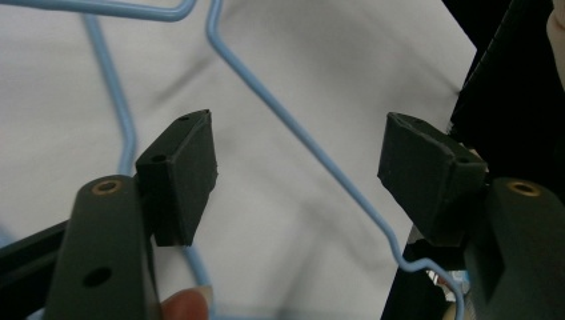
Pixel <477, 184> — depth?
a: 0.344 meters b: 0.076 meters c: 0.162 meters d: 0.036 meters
b
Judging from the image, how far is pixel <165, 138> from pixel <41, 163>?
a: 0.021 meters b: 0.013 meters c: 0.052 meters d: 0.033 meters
c
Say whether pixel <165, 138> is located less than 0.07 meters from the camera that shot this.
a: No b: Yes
a
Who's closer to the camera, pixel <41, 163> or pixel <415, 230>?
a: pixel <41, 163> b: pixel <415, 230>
a
